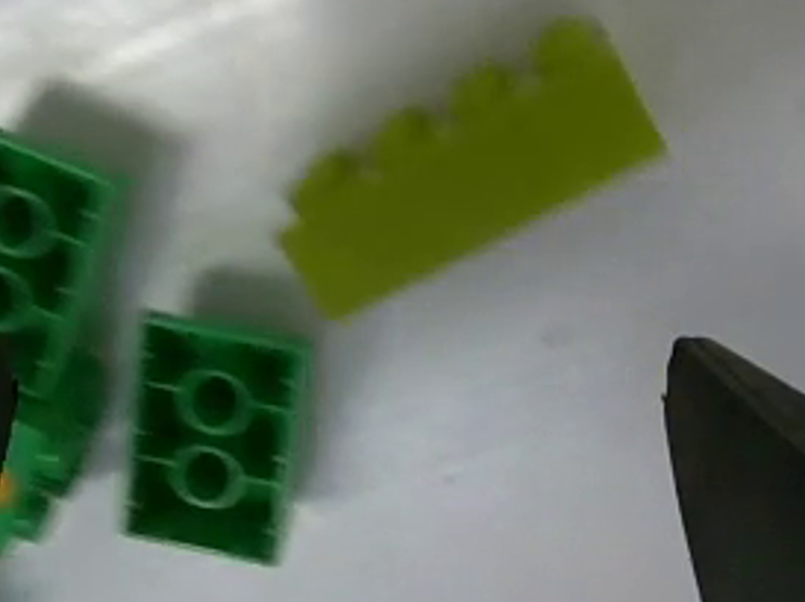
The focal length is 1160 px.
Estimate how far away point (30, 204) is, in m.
0.216
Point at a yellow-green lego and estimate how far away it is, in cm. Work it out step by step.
Location: (389, 212)
Endpoints: (290, 255), (631, 76)
Apparent span = √((631 - 290)² + (255 - 76)²) = 385 px
Physical span ≈ 6.3 cm
Distance = focal length × physical span / apparent span = 1160 × 6.3 / 385 = 19.0 cm
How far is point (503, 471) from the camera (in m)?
0.235
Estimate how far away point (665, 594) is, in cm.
23.8
